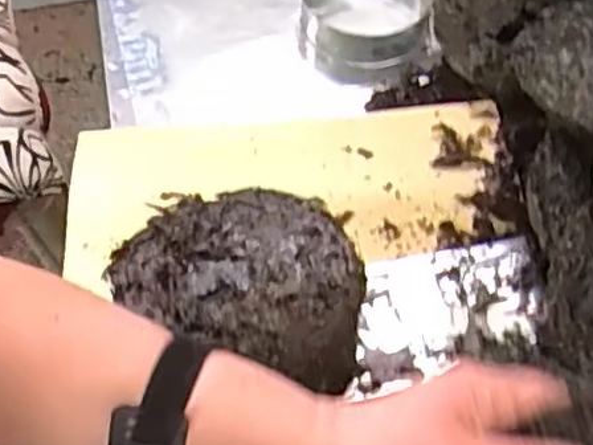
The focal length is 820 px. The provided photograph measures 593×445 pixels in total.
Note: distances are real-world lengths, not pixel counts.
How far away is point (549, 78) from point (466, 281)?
0.207 meters

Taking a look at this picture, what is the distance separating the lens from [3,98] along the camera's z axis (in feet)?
3.795

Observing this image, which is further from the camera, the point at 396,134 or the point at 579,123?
the point at 396,134

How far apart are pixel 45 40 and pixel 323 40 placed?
107.6cm

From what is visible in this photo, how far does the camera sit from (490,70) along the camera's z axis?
919mm

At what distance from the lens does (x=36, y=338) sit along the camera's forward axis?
1.217 ft

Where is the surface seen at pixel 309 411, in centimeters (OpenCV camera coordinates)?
(0.6, 8.8, 38.1)

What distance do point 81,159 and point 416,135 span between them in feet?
1.239

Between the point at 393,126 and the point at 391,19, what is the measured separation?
0.673ft

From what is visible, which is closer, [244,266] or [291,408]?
[291,408]

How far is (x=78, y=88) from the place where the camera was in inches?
70.34

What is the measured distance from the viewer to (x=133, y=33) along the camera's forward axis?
1.027 meters

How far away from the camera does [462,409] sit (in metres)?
0.383

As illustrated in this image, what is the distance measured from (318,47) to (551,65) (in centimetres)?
32.5

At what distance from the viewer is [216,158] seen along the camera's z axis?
0.911 metres

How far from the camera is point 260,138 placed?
91.1 cm

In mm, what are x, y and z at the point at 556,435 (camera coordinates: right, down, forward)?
(120, 98, 381)

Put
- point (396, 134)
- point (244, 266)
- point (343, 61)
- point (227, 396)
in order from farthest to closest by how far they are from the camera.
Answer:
point (343, 61)
point (396, 134)
point (244, 266)
point (227, 396)

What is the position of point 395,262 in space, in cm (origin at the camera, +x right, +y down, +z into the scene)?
(9.9, 4.1, 82.6)

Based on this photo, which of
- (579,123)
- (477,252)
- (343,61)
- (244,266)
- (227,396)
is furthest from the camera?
(343,61)

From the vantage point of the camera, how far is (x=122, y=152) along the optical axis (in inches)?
36.82

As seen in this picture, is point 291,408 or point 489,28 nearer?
point 291,408

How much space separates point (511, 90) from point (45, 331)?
682mm
